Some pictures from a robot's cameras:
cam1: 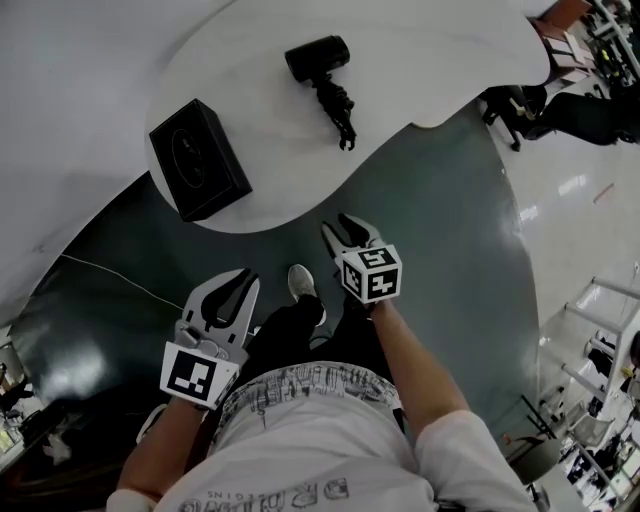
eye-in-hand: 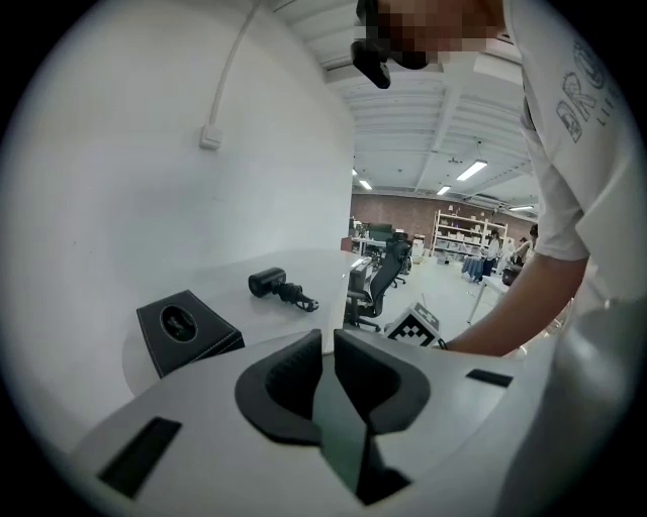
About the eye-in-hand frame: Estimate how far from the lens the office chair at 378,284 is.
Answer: The estimated depth of the office chair at 378,284 from the camera is 159 cm.
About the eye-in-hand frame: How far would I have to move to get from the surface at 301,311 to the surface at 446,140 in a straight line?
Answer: Going straight from the surface at 301,311 to the surface at 446,140 covers 338 cm.
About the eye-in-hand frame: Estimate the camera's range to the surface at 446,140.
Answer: Along the camera's viewing axis, the surface at 446,140 is 183 cm out.
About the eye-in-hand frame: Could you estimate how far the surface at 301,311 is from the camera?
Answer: The camera depth at the surface at 301,311 is 40 cm.
